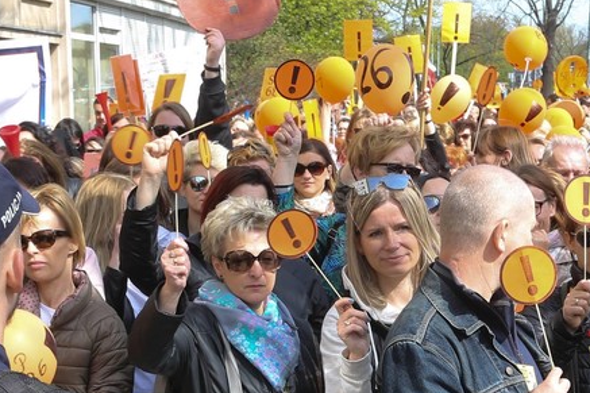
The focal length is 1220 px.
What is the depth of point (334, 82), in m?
7.660
